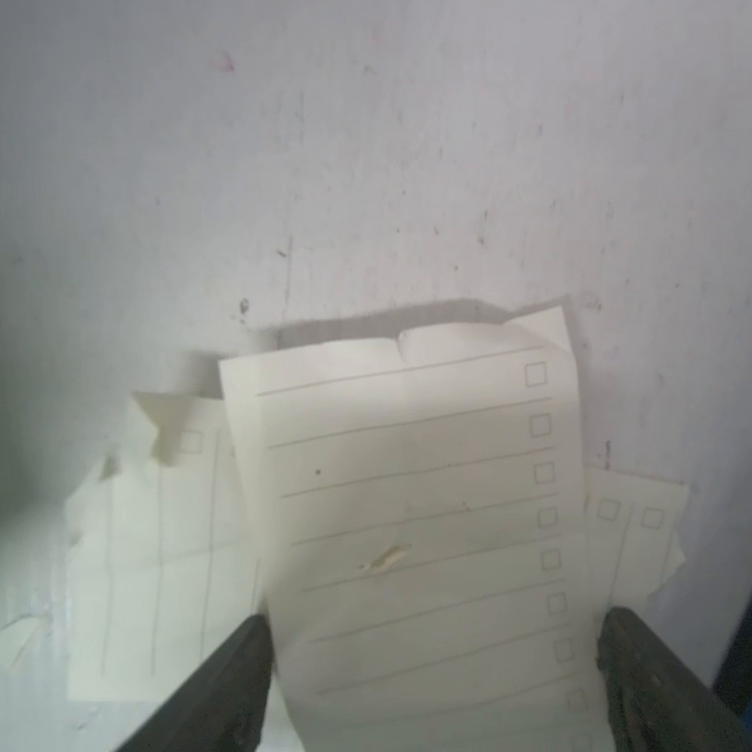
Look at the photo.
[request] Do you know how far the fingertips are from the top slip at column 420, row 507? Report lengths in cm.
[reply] 2.7 cm
